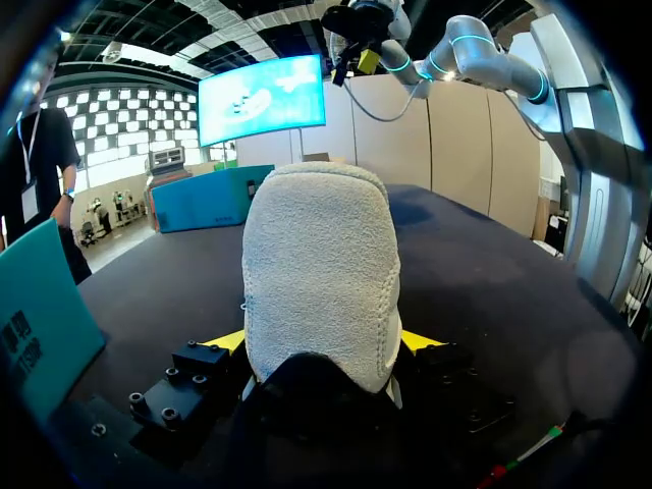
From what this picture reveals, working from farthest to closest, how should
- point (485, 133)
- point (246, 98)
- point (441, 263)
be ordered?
point (485, 133)
point (246, 98)
point (441, 263)

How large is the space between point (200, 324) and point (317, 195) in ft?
0.580

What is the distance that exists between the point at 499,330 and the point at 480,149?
2.533m

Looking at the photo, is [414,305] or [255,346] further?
[414,305]

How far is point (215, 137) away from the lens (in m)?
1.400

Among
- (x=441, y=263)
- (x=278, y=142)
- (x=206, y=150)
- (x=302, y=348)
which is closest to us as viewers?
(x=302, y=348)

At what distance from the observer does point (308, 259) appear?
0.074 metres

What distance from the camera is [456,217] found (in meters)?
0.445

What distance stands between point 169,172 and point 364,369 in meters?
3.504

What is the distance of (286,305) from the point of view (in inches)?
2.88

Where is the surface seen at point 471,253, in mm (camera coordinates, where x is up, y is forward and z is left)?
(-6, 270, -220)

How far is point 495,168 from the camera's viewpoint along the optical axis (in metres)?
1.765

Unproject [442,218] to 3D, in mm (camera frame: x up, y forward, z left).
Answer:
(71, 438, -271)

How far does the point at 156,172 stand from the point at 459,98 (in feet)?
13.003

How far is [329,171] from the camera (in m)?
0.077

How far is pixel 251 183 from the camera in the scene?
55.7 cm

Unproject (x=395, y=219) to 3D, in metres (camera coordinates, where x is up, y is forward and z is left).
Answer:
(0.065, 0.450, -0.156)

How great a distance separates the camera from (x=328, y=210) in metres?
0.074

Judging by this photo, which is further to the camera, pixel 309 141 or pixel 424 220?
pixel 309 141

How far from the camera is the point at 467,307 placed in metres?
0.166

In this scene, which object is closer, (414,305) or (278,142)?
(414,305)

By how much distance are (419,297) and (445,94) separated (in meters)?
2.482

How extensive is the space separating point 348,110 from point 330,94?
29.0cm
